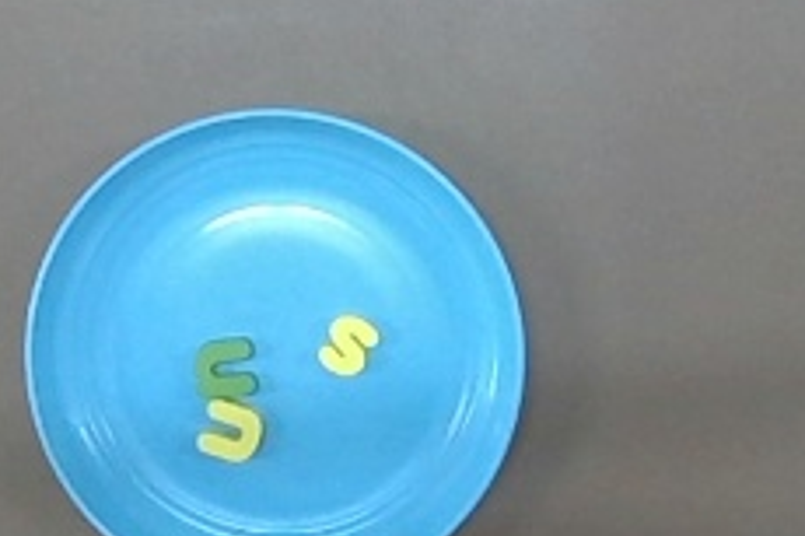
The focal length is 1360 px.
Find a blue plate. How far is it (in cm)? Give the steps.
Pixel: (236, 264)
Edges: (26, 355), (523, 355)
Apparent span = 523 − 26 = 497 px
Real span ≈ 19.7 cm
Distance from the camera = focal length × real span ÷ apparent span = 1360 × 19.7 ÷ 497 = 53.9 cm
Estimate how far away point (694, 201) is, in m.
0.553
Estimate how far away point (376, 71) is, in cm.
55.2
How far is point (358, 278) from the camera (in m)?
0.553
